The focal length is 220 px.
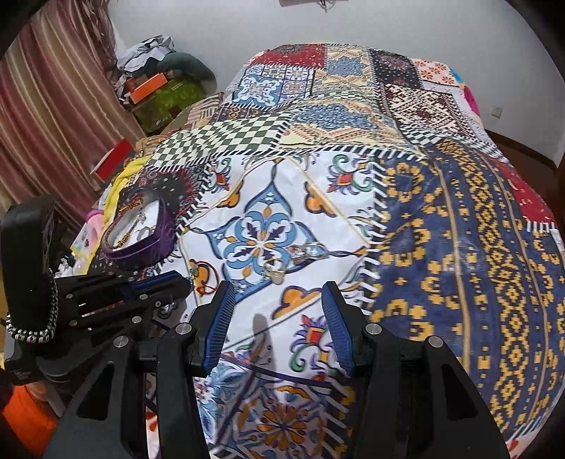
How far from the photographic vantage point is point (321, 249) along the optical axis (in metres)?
0.18

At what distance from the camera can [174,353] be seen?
2.44 inches

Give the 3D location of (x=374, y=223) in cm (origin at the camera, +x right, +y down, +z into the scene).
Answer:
(8.2, -0.8, 17.0)

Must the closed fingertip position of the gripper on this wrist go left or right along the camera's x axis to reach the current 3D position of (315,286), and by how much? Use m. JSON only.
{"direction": "right", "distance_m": 0.029}

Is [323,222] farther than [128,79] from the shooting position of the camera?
No

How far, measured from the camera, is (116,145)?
93.0cm

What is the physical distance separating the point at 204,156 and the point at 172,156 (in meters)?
0.10

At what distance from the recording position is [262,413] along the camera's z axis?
104mm

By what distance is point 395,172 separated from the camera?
17.6 centimetres

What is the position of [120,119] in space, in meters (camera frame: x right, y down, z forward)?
(-1.251, -0.926, 1.256)

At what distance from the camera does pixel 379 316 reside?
0.11m

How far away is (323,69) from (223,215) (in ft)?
1.90

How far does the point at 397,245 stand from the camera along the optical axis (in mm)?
138

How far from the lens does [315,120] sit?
10.53 inches

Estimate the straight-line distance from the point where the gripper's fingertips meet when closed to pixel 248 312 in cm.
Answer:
4.4

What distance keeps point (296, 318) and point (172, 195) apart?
22.6cm

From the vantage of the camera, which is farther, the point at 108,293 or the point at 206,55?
the point at 206,55

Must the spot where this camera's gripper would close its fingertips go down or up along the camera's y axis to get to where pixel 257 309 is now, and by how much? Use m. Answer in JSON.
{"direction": "down", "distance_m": 0.021}

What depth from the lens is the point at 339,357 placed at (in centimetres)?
7.7

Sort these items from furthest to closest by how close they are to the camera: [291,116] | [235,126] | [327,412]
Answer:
[235,126] → [291,116] → [327,412]

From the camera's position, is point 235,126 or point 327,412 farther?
point 235,126

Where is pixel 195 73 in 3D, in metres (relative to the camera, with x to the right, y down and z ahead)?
(-0.602, -1.204, 1.229)

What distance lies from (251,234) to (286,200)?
0.04 meters

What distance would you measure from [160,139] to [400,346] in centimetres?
103.5

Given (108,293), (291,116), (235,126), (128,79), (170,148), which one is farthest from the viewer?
(128,79)

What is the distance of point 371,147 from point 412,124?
262 millimetres

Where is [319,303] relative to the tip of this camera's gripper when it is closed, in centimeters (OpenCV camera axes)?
(3.1, 1.5, 2.2)
